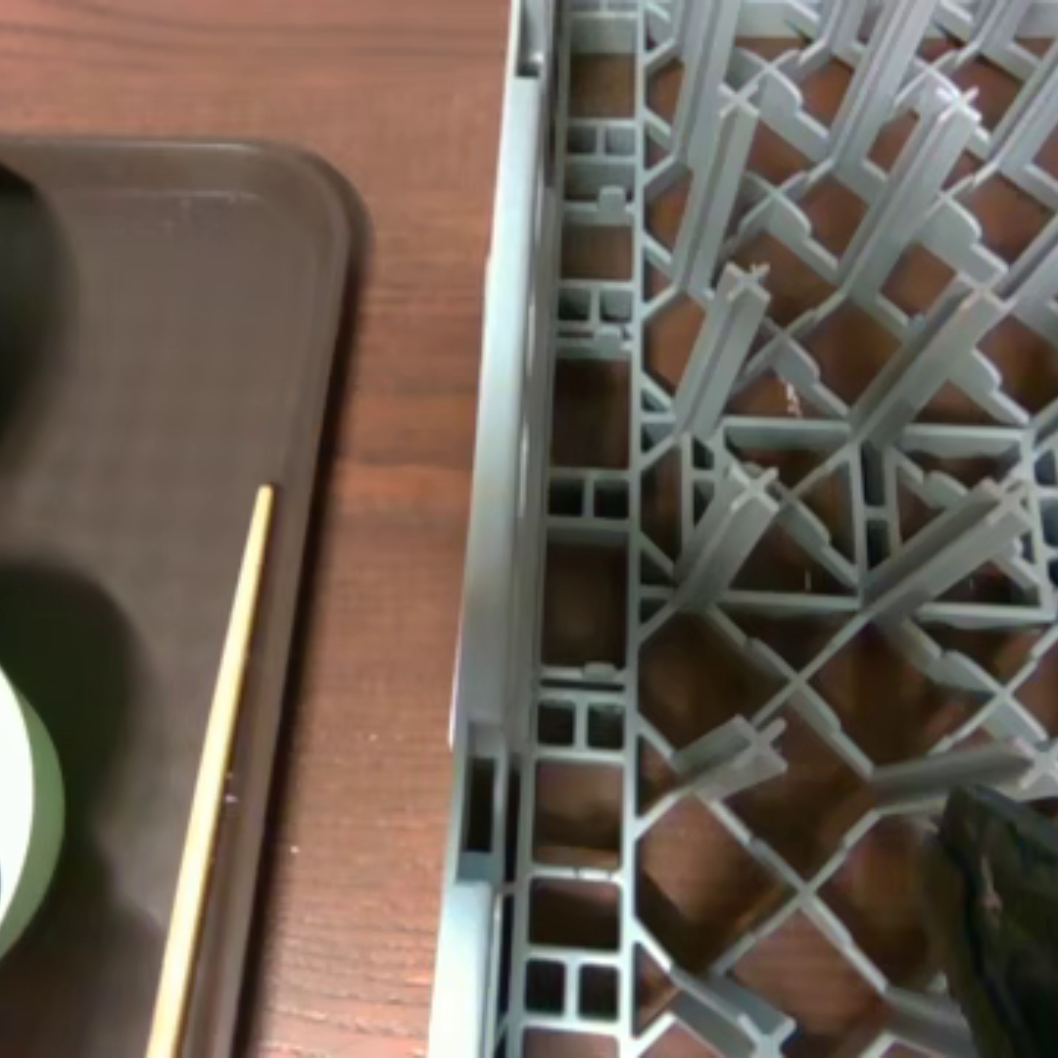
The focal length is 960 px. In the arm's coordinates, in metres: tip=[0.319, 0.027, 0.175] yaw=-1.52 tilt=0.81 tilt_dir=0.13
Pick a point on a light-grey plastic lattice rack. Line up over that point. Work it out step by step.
Light-grey plastic lattice rack: at (924, 442)
Spot straight below the gripper: (482, 891)
Offset right in the image ≈ 0.131 m
Offset up in the image ≈ 0.128 m
Image right, in the arm's axes = (cos(yaw), sin(yaw)) = (cos(-1.52), sin(-1.52)) = (0.051, -0.999)
Image up, in the arm's axes = (-sin(yaw), cos(yaw)) = (0.999, 0.051)
Move = offset right × image right + offset up × image up = 0.131 × (0.051, -0.999) + 0.128 × (0.999, 0.051) = (0.135, -0.124) m
Goal = tip + move = (0.319, 0.027) + (0.135, -0.124) = (0.454, -0.097) m
Distance to move = √(0.135² + (-0.124)²) = 0.183 m
Lined up already (within 0.02 m)? 0.183 ≥ 0.02, so no
